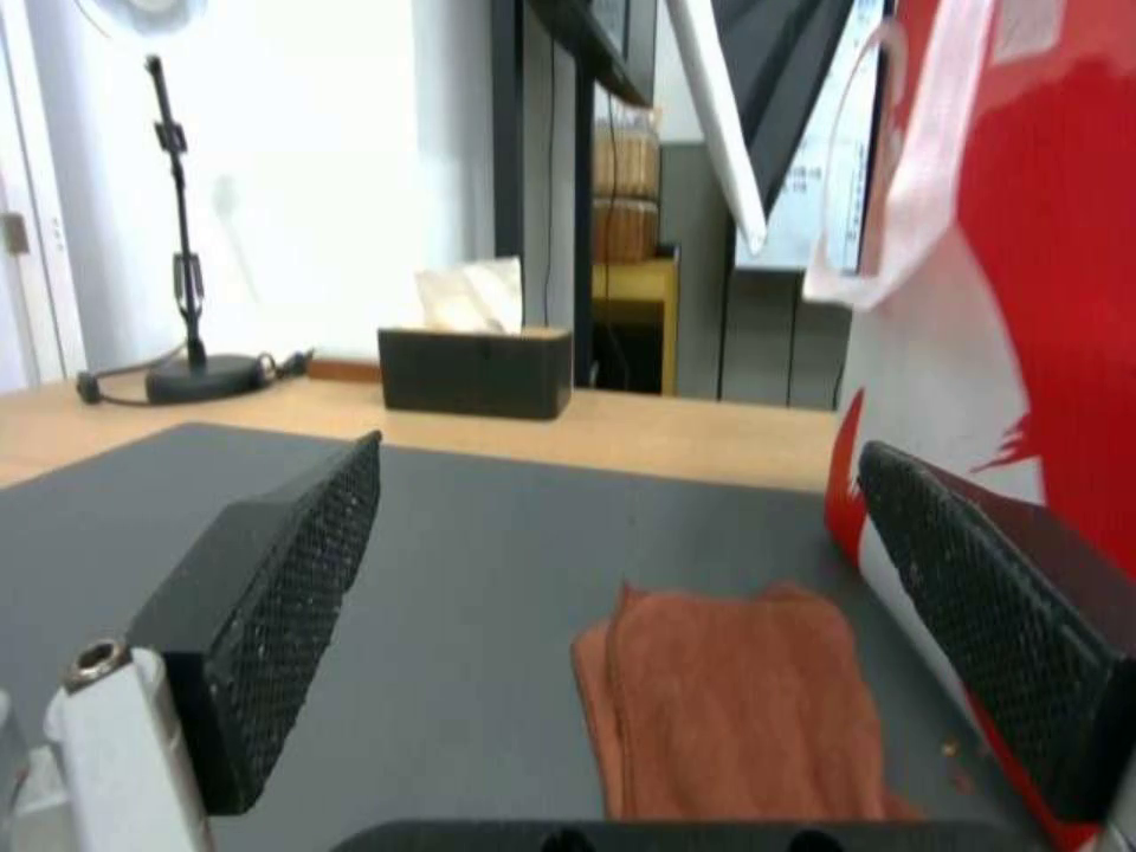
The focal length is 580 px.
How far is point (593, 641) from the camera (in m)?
0.320
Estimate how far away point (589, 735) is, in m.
0.275
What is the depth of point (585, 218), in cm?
133.1
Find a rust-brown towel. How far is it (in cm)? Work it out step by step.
Position in the image: (731, 711)
Edge pixels: (584, 707), (871, 701)
Size in the image = sqrt((871 - 584)**2 + (707 - 701)**2) = 287 px
Actual size ~ 12.7 cm
Distance from the camera = focal length * actual size / size in the image = 580 * 12.7 / 287 = 25.7 cm
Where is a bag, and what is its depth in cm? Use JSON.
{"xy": [992, 362], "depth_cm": 25.0}
